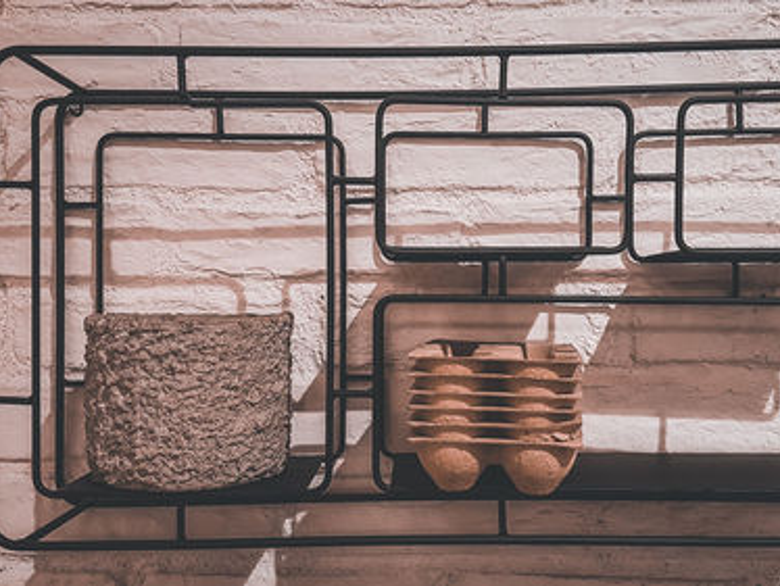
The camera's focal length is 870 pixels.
| sensor-to-textured gray basket distance | 19.3 in. |
| sensor-to-black metal wall shelf distance | 21.2 in. |
| viewer distance to the metal rectangular frame seen at x=482, y=255 | 20.6 in. |
| the metal rectangular frame seen at x=482, y=255 ↔ the black metal wall shelf seen at x=374, y=388 distance | 4.2 in. |
| distance from camera to the surface at x=422, y=234 | 24.0 in. |
| range the surface at x=422, y=234 to the textured gray basket seen at x=186, y=399 | 7.8 in. |
